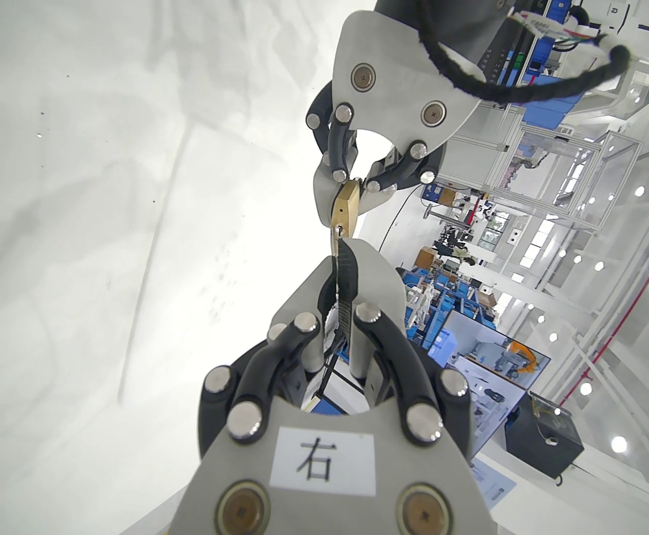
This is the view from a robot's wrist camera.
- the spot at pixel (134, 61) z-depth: 14.1 cm
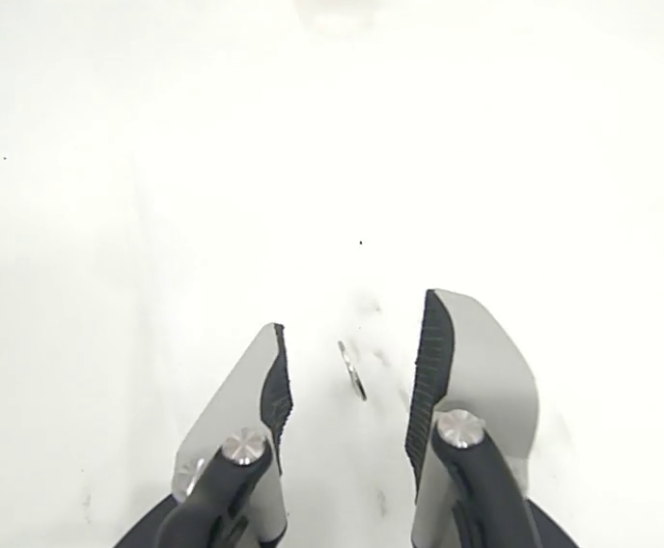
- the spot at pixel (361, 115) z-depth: 21.3 cm
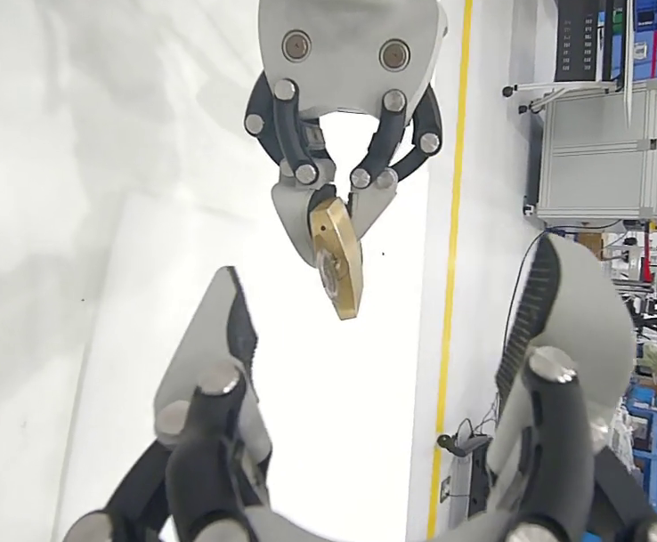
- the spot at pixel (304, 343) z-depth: 41.3 cm
